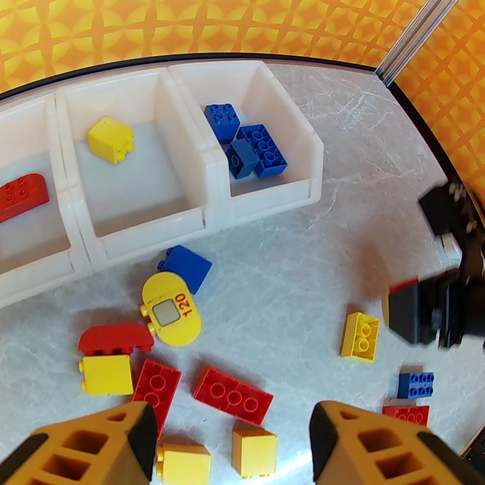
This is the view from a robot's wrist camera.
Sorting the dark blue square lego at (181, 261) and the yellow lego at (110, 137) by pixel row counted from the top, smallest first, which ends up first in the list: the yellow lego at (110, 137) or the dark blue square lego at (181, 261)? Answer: the yellow lego
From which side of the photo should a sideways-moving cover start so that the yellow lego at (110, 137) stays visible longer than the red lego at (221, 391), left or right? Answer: right
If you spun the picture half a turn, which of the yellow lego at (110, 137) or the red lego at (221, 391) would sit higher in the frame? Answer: the red lego
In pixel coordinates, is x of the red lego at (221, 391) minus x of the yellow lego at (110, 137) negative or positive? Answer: positive
